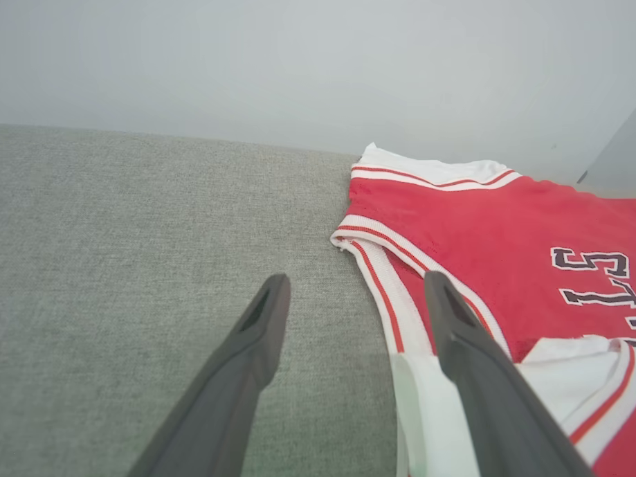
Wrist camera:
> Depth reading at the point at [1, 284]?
Somewhere near 17cm.
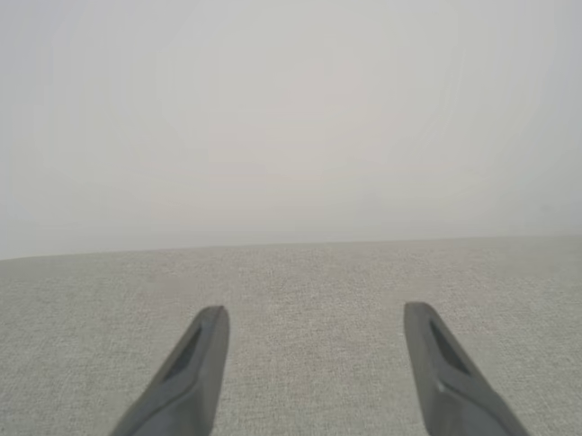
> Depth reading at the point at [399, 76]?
Somewhere near 59cm.
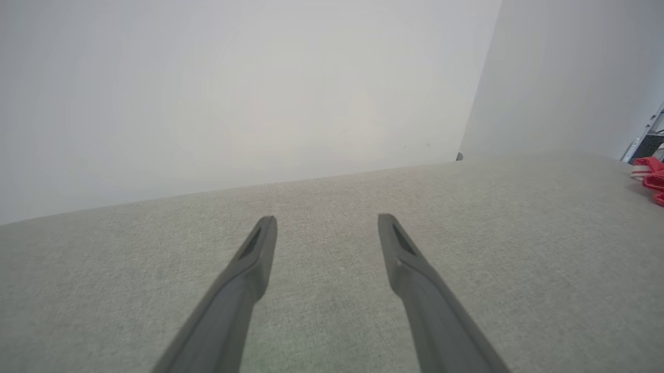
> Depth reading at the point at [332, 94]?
Somewhere near 51cm.
